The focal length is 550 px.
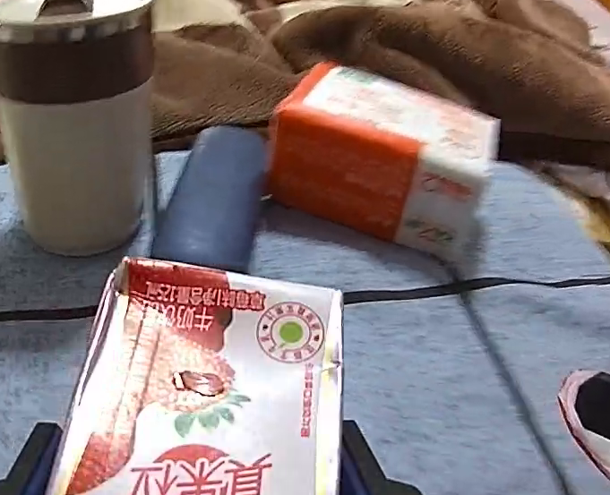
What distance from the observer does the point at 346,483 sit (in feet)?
0.32

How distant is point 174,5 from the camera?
0.65 m

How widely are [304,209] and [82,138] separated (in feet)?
0.48

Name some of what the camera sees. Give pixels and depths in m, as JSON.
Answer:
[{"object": "dark blue case", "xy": [210, 205], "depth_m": 0.291}, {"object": "brown blanket", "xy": [469, 51], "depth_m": 0.646}, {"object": "tumbler", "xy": [73, 123], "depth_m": 0.230}, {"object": "orange-and-white tissue pack", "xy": [381, 158], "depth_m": 0.300}]

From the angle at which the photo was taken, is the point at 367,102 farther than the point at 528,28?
No

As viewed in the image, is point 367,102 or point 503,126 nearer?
point 367,102

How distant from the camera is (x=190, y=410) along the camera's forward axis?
9.5 cm

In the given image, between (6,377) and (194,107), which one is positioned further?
(194,107)

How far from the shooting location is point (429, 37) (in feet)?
2.14

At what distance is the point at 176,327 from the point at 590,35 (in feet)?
3.72

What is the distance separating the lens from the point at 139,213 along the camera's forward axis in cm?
29.3

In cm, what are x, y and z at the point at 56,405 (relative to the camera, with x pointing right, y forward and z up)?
(-10.1, 20.5, -6.5)

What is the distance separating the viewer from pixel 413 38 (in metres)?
0.65

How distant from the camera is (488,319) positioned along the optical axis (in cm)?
29.3

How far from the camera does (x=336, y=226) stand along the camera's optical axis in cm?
33.4

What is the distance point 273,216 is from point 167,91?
0.841 feet

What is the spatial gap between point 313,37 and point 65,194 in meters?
0.51

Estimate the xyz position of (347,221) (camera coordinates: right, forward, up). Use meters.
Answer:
(0.026, 0.333, 0.016)
